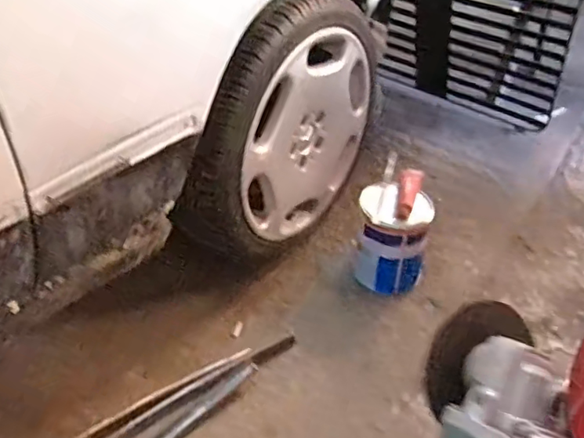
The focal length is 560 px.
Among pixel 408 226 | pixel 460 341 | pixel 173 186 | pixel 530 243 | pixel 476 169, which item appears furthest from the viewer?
pixel 476 169

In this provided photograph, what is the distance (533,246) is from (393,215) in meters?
0.542

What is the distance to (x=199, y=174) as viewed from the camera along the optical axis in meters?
1.098

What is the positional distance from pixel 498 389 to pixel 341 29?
0.974m

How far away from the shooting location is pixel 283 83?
1092 mm

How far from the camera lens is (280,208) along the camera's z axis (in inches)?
51.36

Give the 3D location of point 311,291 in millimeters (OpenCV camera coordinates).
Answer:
(47, 173, 1330)

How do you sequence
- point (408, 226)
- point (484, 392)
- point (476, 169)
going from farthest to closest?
1. point (476, 169)
2. point (408, 226)
3. point (484, 392)

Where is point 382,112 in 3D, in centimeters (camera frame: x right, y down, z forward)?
(31.1, -36.8, 192.0)

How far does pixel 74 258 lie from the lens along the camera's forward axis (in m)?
0.907

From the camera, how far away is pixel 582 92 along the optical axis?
2.081m

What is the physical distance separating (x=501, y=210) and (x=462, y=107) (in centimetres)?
46.8

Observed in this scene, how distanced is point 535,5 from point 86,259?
1.691 meters

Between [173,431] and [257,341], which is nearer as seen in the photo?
[173,431]

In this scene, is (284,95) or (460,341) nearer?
(460,341)

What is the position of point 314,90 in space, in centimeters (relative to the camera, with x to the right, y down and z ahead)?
(4.9, -27.9, 120.5)

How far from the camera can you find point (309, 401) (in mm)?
1095

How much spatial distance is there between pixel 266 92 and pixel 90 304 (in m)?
0.602

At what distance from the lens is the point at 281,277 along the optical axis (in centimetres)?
135.2

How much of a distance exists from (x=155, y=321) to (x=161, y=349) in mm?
63

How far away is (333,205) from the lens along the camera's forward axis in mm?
1564

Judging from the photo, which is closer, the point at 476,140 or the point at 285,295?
the point at 285,295

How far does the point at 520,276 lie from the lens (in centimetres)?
137.4
